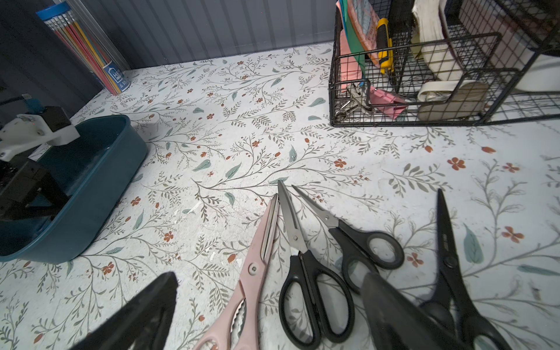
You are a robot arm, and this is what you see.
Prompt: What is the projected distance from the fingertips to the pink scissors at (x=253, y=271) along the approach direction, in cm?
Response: 8.4

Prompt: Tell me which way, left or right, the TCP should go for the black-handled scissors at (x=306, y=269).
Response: right

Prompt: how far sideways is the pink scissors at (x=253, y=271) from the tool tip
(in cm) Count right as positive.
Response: -2.1

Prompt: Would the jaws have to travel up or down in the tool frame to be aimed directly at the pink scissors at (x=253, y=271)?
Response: down

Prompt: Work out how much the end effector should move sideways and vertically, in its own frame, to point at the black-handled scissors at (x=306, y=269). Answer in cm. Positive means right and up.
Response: (3.5, -8.9)

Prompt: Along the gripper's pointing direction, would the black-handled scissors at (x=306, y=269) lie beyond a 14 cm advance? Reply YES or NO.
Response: NO

